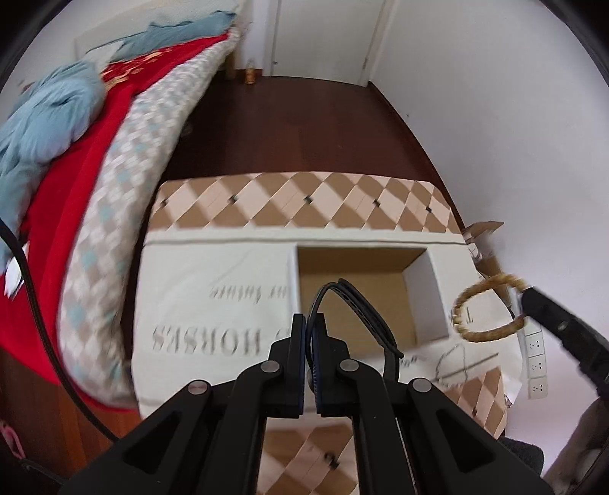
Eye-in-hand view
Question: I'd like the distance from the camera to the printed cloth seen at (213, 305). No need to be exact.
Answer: 274 mm

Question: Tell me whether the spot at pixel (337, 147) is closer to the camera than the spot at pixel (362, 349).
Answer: no

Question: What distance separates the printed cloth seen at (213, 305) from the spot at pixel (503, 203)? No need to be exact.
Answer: 1049 mm

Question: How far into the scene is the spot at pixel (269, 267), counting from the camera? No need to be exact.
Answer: 309 mm

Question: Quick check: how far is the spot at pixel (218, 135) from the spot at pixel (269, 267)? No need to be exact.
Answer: 1118 mm

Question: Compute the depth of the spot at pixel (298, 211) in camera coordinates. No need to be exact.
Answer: 357 mm

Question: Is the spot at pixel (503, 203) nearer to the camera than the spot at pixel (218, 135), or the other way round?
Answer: the spot at pixel (503, 203)

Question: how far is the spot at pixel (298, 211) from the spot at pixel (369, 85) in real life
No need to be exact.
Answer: 2095 mm

